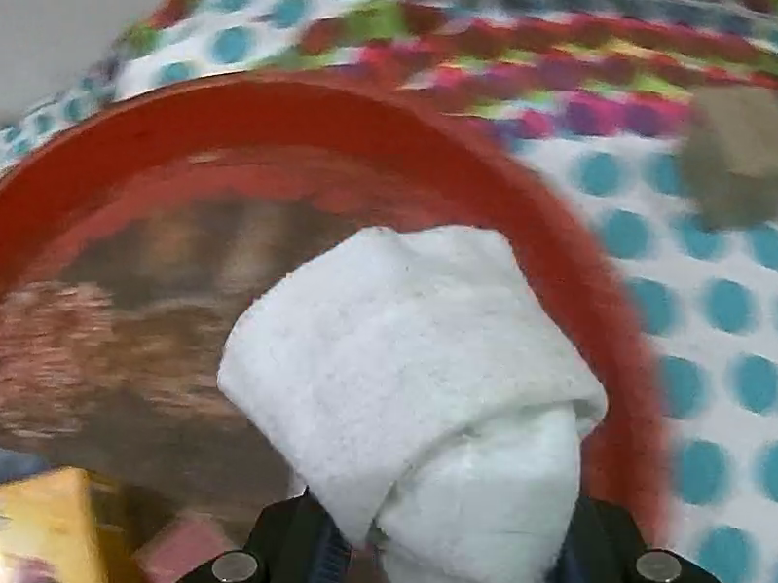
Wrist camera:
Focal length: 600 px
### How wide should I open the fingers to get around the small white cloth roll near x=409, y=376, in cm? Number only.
4.9

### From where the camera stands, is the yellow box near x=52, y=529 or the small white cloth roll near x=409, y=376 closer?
small white cloth roll

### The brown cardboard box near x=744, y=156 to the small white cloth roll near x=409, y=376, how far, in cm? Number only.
17.9

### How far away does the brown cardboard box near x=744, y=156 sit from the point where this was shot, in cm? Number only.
20.7

